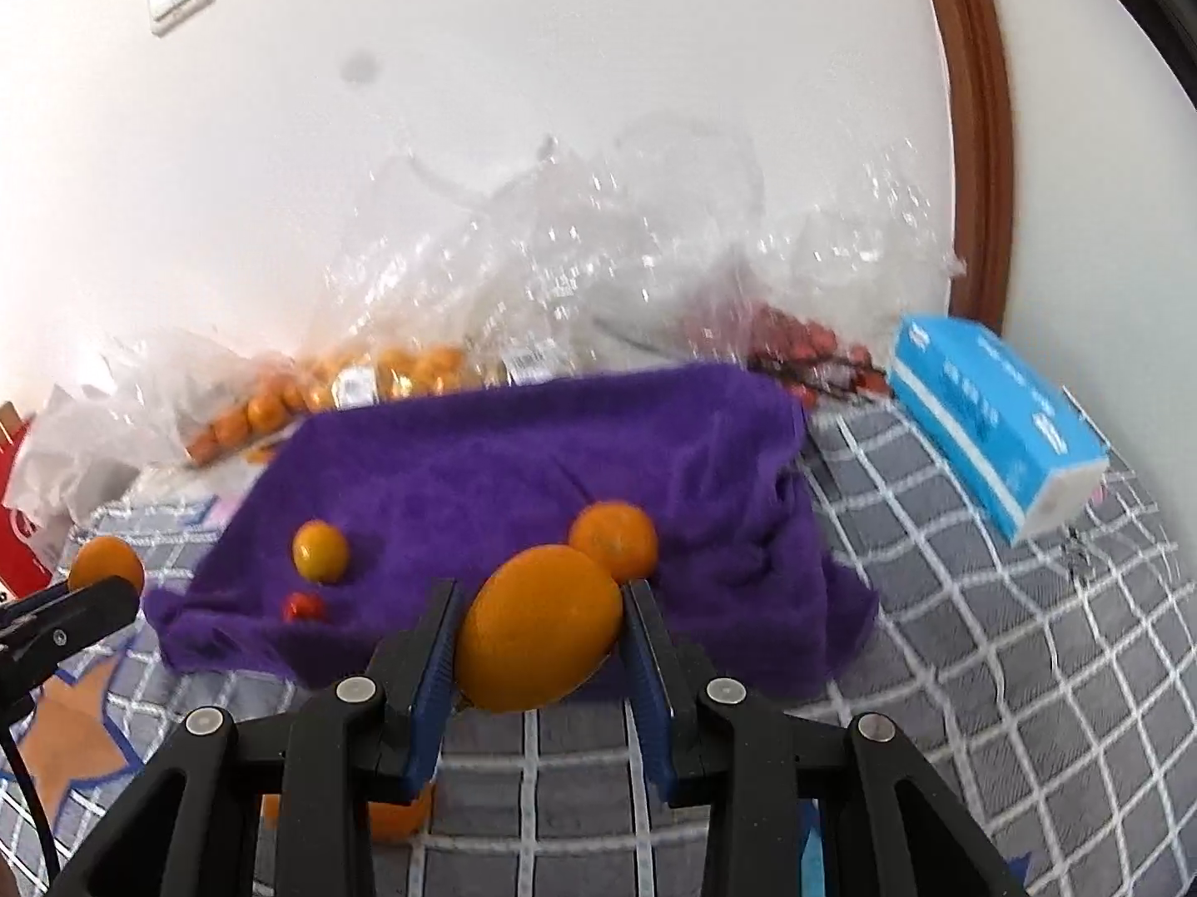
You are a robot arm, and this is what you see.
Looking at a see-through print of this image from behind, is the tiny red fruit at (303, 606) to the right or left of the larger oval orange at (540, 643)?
right
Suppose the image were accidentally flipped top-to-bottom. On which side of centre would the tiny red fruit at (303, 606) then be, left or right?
left
